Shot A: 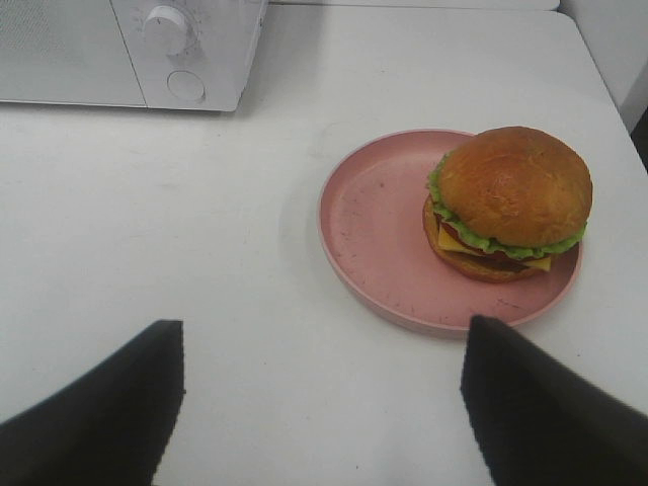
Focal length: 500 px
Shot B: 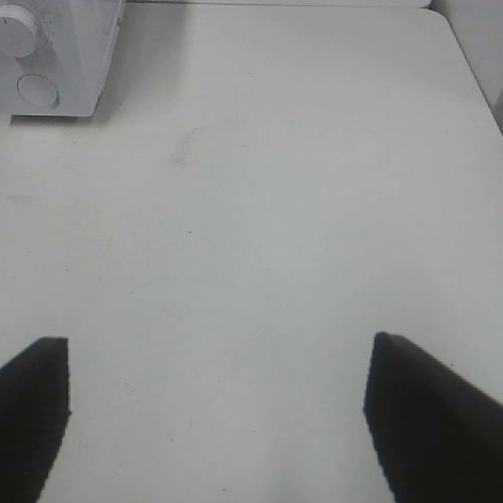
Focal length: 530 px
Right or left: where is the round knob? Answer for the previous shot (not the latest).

left

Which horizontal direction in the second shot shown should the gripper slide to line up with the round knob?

left

